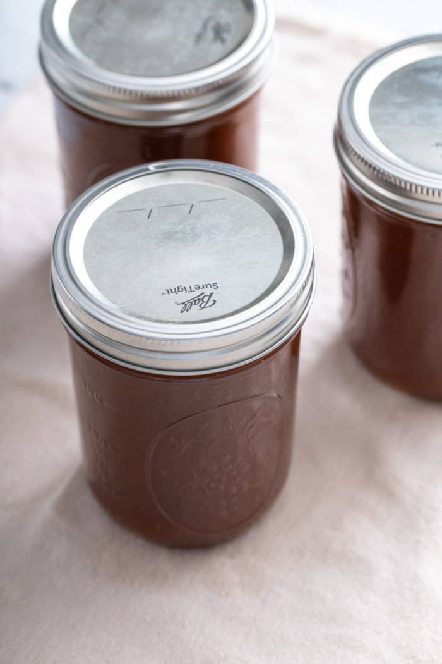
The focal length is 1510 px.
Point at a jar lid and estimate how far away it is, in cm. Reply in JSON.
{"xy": [183, 267], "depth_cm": 51.7}
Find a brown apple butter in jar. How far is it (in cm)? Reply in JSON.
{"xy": [184, 343], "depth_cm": 49.2}
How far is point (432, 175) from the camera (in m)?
0.551
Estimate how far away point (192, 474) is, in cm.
53.8
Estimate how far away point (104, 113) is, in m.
0.587
